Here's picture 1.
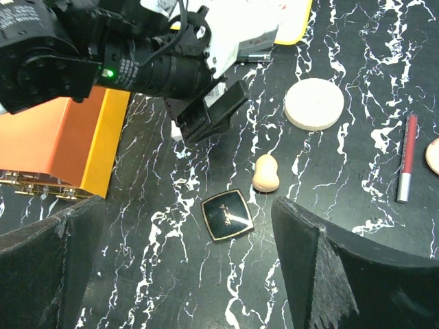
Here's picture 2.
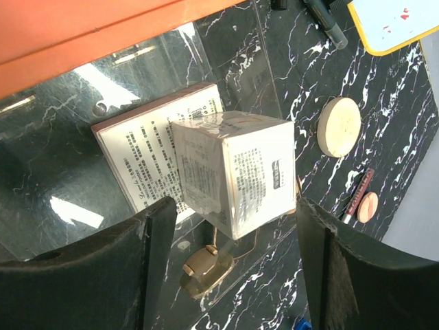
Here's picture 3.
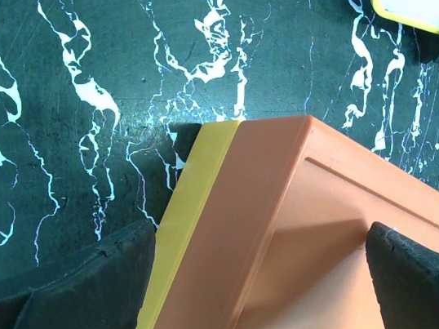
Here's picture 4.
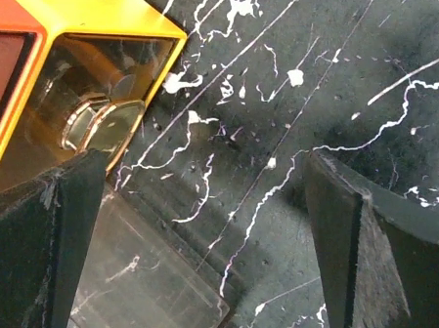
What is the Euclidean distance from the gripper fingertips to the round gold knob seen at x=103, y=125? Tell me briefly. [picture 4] About 0.040 m from the round gold knob seen at x=103, y=125.
